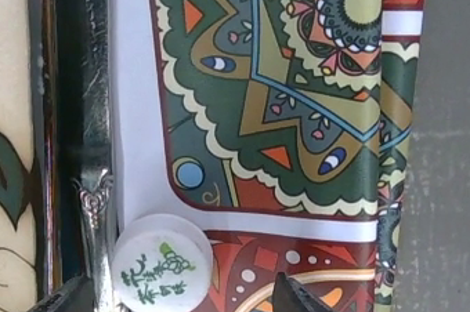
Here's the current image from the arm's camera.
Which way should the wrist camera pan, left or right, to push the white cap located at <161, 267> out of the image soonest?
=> right
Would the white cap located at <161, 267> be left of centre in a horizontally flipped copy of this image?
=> no
